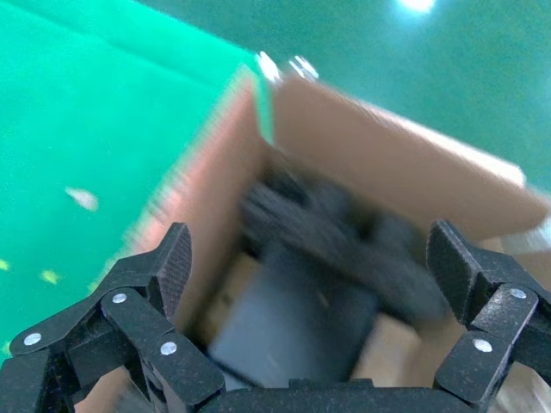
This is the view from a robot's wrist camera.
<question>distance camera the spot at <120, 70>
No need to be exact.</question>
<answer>513 millimeters, roughly.</answer>
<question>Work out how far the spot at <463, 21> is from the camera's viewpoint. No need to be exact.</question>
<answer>About 515 millimeters from the camera.</answer>
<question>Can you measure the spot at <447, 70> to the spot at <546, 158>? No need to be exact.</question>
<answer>The distance is about 173 millimeters.</answer>
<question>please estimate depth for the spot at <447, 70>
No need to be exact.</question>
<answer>Around 502 millimeters.</answer>
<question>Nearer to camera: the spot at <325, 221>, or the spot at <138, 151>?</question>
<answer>The spot at <325, 221> is closest.</answer>
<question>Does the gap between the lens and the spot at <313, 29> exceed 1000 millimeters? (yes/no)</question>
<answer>No.</answer>
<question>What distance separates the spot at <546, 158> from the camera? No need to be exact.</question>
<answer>476 millimeters.</answer>
